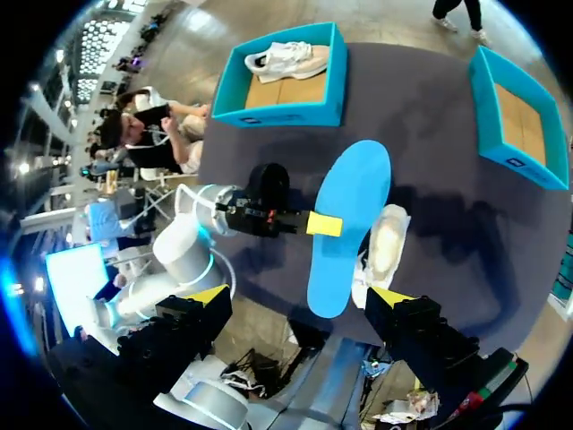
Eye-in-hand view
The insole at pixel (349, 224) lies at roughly 22.1 centimetres from the camera.
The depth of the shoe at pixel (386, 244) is 38.6 centimetres.
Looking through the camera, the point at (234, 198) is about 28.7 centimetres away.
